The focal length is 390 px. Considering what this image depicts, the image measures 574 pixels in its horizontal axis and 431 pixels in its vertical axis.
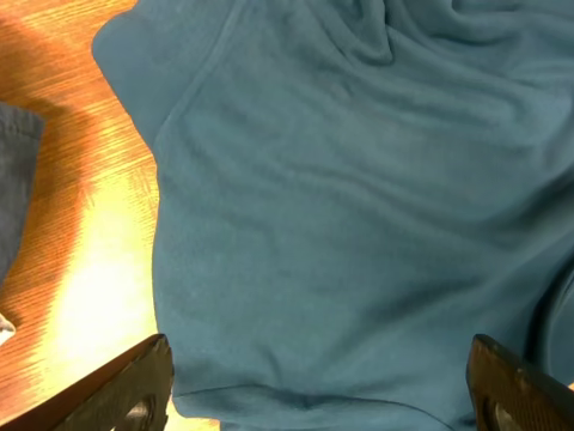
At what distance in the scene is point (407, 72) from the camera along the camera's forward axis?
0.914 ft

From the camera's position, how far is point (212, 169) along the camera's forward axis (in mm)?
271

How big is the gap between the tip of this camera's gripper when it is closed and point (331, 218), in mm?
184

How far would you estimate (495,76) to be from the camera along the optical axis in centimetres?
27.9

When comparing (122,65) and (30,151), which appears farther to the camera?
(122,65)

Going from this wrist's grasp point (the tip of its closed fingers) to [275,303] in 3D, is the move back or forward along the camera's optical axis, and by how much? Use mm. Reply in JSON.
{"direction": "forward", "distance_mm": 178}

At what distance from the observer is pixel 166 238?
26.8cm

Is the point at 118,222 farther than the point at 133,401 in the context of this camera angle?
Yes

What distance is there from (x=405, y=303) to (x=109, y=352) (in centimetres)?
20.6

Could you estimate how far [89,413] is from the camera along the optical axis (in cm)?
6.6

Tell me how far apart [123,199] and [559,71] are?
1.105 feet

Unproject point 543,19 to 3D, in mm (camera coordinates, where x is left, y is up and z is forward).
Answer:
(-196, 150, 278)

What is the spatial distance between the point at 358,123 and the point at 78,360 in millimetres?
246

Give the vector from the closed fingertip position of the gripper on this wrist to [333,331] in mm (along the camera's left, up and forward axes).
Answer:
(-25, -48, 180)

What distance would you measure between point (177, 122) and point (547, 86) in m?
0.279

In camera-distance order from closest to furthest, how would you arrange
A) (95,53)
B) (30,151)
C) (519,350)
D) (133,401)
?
(133,401) < (30,151) < (95,53) < (519,350)

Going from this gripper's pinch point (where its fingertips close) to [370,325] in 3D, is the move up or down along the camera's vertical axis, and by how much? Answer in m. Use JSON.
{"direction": "down", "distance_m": 0.046}

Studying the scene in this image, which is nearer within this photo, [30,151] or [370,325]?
[30,151]

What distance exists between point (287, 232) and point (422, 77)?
0.152 meters

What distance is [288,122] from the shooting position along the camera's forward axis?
27.5 cm

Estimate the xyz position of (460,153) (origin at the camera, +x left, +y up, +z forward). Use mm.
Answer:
(-131, 47, 282)

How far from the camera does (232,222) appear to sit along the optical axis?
271 mm

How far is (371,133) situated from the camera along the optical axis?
27.9 cm

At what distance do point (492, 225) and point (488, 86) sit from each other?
0.105 m

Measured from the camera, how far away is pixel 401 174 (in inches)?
10.91

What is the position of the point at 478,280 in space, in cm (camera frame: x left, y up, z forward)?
(-14.6, -5.0, 28.3)

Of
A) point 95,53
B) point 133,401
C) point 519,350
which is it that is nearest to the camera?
point 133,401
